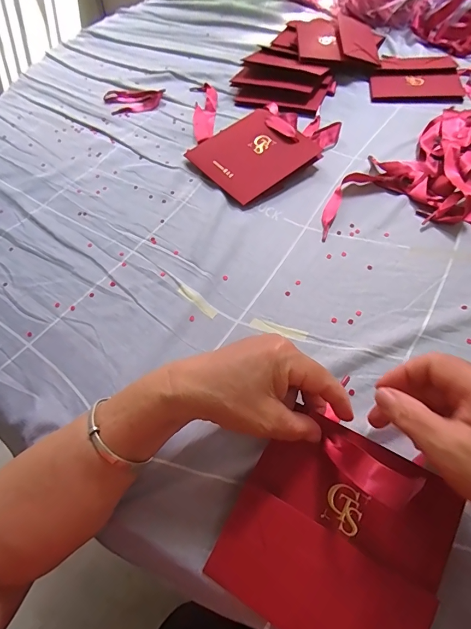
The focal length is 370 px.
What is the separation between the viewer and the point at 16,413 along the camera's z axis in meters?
0.346

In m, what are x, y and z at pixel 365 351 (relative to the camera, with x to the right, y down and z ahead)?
(0.122, 0.035, 0.349)

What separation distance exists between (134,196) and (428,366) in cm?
42.4

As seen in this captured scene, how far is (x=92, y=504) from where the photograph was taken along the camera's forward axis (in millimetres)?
262

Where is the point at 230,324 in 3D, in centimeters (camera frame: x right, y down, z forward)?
(-0.5, 1.0, 38.3)

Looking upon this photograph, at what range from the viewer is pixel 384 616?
22.3cm

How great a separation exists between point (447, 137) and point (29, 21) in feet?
5.472

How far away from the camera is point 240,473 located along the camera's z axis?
29.8 centimetres

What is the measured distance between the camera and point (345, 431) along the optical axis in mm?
281

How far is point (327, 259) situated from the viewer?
422 mm

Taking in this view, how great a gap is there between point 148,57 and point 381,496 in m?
0.911

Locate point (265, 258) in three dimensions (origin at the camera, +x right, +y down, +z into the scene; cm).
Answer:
(3.4, -6.5, 42.8)

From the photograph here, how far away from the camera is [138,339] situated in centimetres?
38.1

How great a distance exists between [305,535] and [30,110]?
2.608 feet

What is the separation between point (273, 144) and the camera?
51.8 cm

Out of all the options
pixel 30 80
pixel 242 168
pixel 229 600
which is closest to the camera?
pixel 229 600

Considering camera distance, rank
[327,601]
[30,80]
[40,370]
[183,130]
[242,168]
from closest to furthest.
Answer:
[327,601] < [40,370] < [242,168] < [183,130] < [30,80]

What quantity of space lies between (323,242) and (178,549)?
0.342 metres

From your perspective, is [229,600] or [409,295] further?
[409,295]

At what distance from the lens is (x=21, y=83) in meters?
0.727

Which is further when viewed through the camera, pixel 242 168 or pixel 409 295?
pixel 242 168

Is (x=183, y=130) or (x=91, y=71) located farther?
(x=91, y=71)

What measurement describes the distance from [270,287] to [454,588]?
291mm
